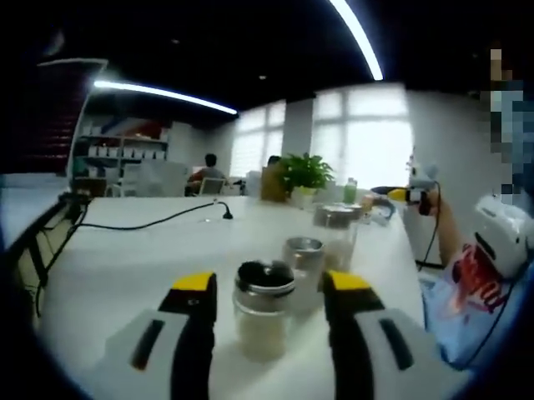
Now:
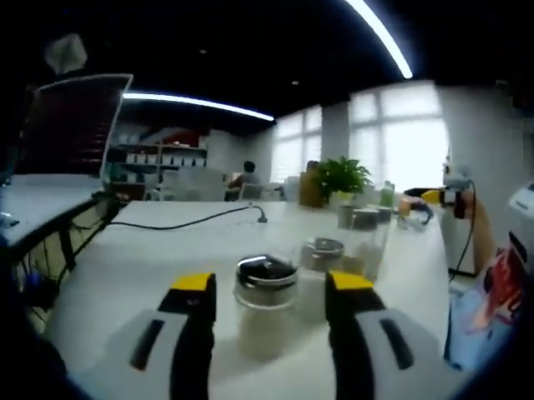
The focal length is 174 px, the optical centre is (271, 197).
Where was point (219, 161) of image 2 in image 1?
[180, 154]
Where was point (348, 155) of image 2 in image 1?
[309, 151]
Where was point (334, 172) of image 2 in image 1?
[296, 168]
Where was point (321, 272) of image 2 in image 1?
[304, 271]
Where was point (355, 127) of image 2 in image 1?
[318, 124]
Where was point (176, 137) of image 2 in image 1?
[138, 129]
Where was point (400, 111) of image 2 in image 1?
[366, 110]
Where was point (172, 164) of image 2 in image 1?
[133, 157]
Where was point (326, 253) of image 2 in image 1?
[308, 253]
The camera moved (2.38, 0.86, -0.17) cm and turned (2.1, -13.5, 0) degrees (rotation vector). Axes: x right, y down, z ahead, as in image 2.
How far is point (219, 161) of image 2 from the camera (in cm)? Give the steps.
Match in image 1: (180, 154)
Lens distortion: too large to triangulate
Estimated depth ≈ 521.1 cm
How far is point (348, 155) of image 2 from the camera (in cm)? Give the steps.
Match in image 1: (309, 151)
Lens distortion: too large to triangulate
Estimated depth ≈ 277.4 cm
